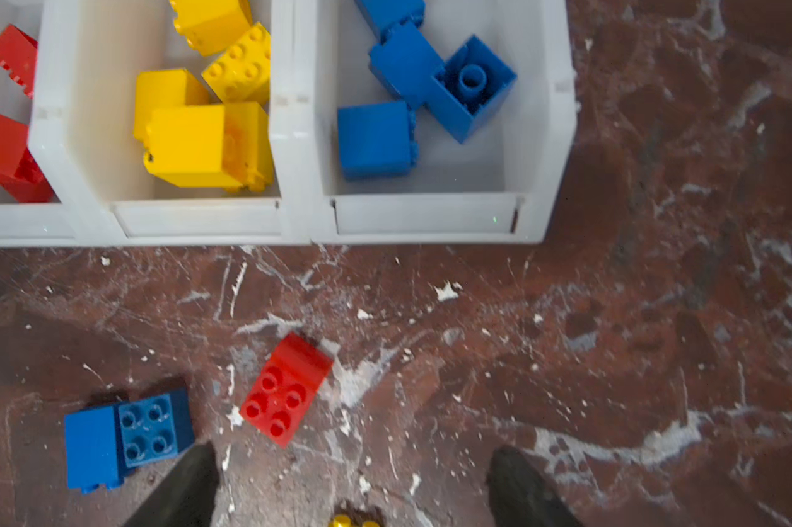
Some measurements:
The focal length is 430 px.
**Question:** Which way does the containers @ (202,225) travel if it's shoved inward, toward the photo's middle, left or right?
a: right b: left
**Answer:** a

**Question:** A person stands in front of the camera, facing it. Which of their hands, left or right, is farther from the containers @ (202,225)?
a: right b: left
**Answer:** b

